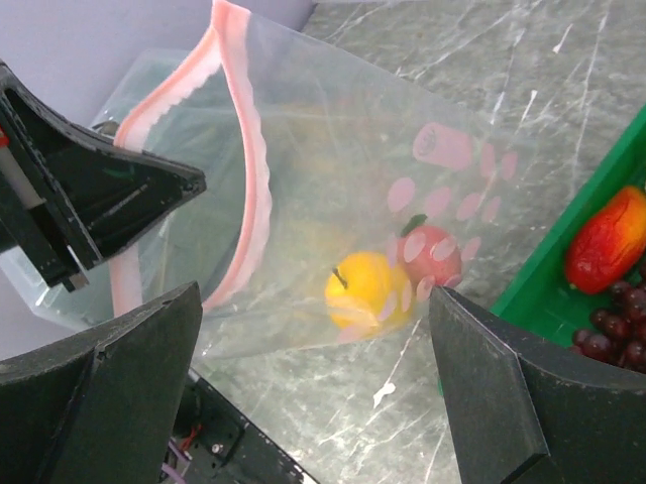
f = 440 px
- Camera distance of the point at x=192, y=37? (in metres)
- 0.758 metres
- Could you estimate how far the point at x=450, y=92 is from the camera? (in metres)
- 0.621 metres
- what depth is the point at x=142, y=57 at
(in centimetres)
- 67.8 centimetres
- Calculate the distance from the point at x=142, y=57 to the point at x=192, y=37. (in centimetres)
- 11.9 centimetres
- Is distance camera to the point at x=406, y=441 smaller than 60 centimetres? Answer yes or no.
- Yes
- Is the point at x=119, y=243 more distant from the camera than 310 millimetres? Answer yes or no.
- No
